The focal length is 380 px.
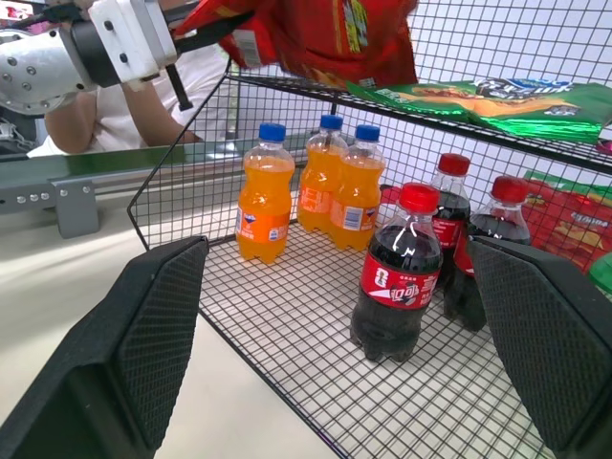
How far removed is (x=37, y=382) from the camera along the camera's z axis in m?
0.05

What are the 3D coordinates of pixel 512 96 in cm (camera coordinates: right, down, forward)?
(15.8, -10.1, 28.2)

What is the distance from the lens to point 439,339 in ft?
1.23

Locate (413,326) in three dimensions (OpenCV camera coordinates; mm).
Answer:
(92, 81, 313)

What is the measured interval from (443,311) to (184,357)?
1.253 ft

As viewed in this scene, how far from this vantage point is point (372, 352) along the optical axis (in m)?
0.33

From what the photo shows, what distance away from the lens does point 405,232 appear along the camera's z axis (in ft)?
0.96

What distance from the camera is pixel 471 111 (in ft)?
0.70

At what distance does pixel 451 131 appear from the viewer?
234mm

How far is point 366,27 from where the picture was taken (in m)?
0.25

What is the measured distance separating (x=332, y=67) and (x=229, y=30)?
7.9 cm

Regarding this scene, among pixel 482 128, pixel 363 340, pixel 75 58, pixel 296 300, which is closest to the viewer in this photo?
pixel 482 128

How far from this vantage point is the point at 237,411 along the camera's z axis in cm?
27.1

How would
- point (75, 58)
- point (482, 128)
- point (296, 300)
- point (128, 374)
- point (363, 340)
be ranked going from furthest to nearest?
1. point (296, 300)
2. point (363, 340)
3. point (75, 58)
4. point (482, 128)
5. point (128, 374)

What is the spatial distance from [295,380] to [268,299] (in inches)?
4.11

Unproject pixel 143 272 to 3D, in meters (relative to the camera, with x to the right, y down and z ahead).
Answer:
(-0.031, 0.008, 0.073)

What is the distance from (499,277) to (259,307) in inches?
12.33

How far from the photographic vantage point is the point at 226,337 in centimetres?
33.2

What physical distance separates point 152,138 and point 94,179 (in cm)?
48.0

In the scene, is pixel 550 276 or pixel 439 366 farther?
pixel 439 366

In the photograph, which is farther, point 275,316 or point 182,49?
point 275,316

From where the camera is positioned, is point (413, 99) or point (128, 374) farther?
point (413, 99)

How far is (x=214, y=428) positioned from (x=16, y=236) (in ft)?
1.16
